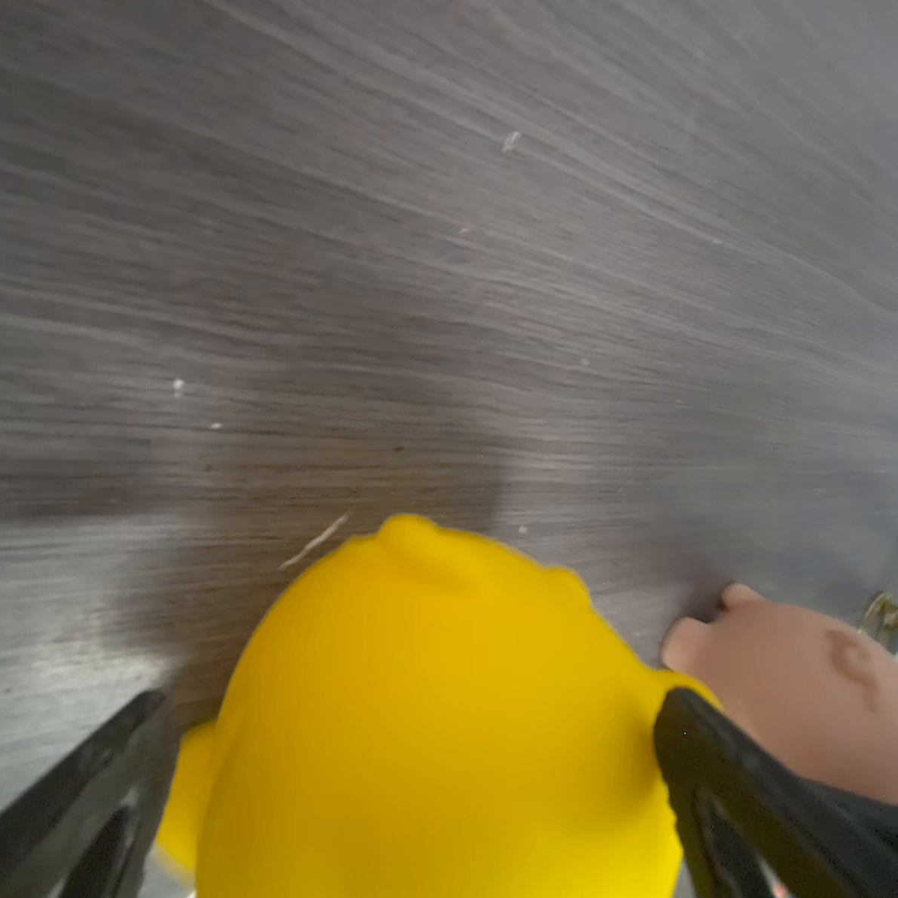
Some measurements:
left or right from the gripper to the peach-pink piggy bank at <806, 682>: right
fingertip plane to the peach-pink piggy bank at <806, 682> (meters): 0.090
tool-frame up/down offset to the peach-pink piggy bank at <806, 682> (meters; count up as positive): -0.103
